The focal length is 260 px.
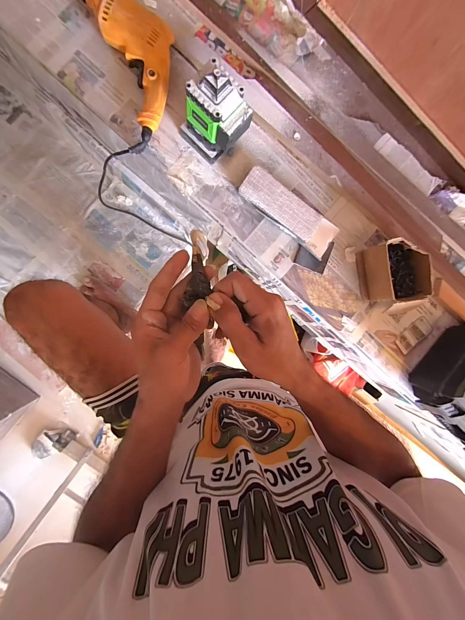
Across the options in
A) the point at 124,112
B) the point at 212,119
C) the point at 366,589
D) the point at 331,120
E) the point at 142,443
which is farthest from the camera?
the point at 331,120

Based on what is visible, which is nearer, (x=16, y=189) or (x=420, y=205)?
(x=420, y=205)

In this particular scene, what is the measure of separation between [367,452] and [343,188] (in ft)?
1.82

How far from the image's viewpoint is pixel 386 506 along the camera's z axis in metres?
0.22

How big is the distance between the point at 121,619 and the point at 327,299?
58.9 centimetres

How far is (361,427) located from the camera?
310 mm

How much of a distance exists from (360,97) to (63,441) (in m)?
1.66

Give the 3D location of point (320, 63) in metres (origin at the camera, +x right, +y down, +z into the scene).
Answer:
(0.202, -0.567, 0.595)

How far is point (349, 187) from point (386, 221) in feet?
0.41

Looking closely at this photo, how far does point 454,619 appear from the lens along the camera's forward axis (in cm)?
14.9

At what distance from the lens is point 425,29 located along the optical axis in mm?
488

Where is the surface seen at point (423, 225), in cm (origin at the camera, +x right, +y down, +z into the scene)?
(46.7, -20.6, 63.3)

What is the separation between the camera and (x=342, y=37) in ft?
1.92

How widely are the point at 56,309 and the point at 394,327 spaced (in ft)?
2.35

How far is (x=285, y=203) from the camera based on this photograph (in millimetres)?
572

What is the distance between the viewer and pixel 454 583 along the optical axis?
164 mm

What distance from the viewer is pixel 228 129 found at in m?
0.46

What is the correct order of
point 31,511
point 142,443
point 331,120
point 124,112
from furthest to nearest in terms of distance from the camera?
point 31,511 → point 331,120 → point 124,112 → point 142,443

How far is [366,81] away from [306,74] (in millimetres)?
150

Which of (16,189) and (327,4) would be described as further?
(16,189)

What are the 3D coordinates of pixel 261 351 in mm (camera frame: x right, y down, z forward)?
(27, 39, 243)

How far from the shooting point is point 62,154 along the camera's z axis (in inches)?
30.33

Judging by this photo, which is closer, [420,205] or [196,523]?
[196,523]
